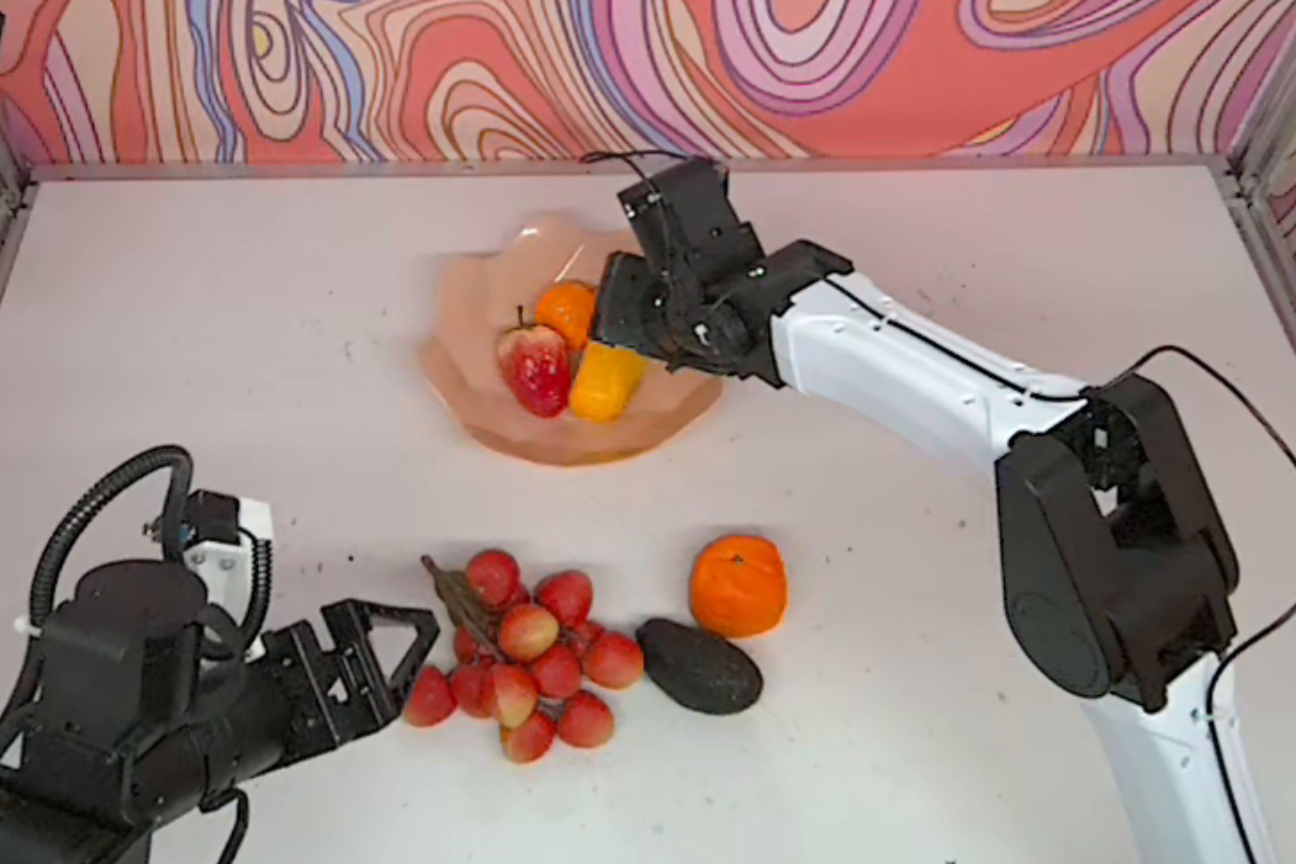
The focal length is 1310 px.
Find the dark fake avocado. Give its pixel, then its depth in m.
(713, 676), 0.869 m
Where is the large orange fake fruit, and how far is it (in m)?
(737, 586), 0.897 m
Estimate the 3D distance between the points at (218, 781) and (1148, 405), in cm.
46.9
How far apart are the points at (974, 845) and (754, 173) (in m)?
0.649
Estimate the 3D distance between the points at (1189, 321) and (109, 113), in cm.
99.1
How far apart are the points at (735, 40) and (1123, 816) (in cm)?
72.8
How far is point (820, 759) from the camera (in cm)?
88.8
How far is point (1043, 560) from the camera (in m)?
0.587
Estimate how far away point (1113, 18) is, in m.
1.173
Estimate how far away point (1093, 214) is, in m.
1.238
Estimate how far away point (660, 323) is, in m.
0.888
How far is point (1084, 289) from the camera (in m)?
1.149
